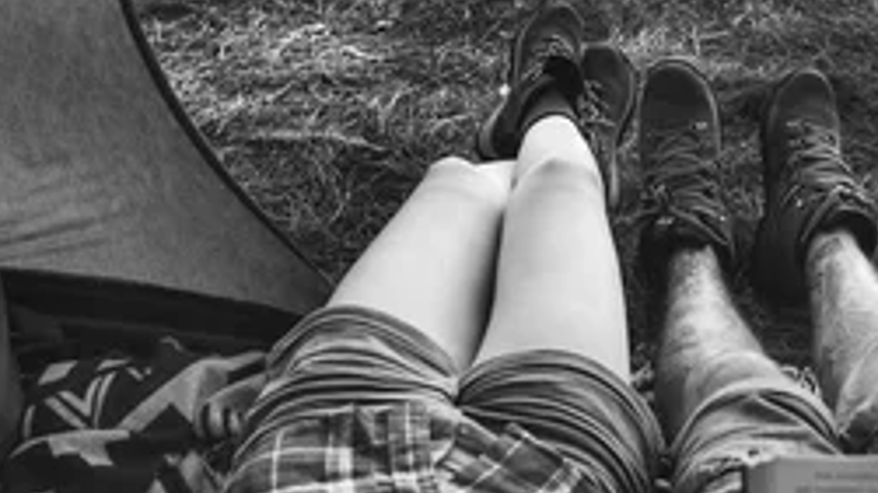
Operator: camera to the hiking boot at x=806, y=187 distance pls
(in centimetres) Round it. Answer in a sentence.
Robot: The camera is separated from the hiking boot at x=806, y=187 by 233 cm.
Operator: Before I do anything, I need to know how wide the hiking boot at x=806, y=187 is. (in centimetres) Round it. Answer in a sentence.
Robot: The width across the hiking boot at x=806, y=187 works out to 11 cm.
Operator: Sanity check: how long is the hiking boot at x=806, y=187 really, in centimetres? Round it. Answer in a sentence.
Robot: The estimated length of the hiking boot at x=806, y=187 is 27 cm.
